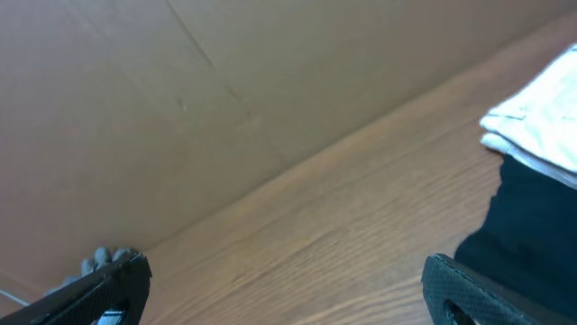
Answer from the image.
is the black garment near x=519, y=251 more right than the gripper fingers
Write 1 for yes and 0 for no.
1
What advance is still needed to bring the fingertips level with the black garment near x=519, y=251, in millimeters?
131
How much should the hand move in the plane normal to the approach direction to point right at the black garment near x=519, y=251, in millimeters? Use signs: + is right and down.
[207, 109]
